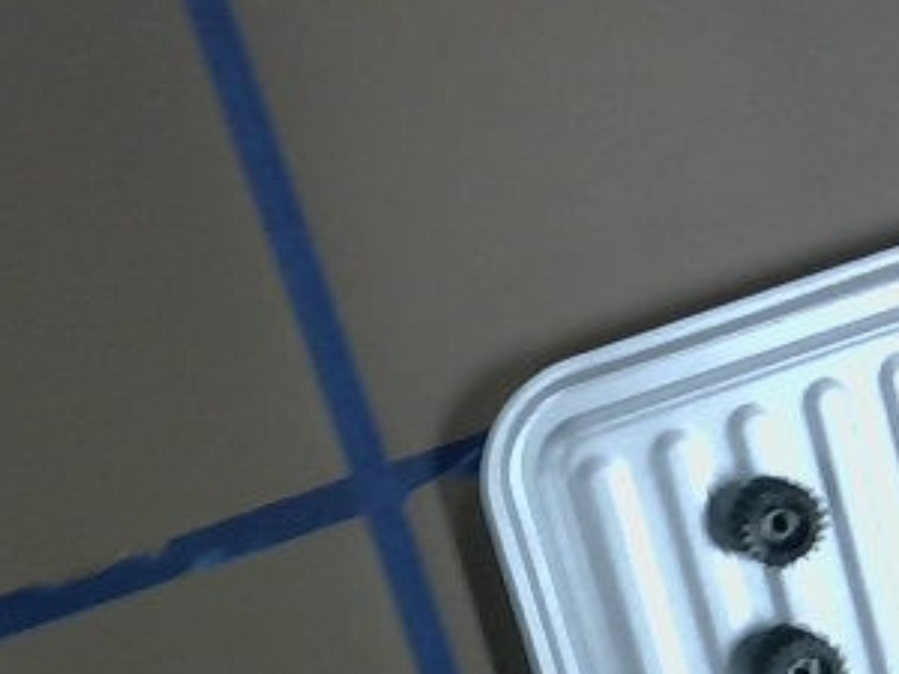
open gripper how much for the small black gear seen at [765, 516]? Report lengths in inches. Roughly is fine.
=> about 1 inch
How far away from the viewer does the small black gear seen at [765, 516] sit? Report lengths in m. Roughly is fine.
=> about 0.33 metres
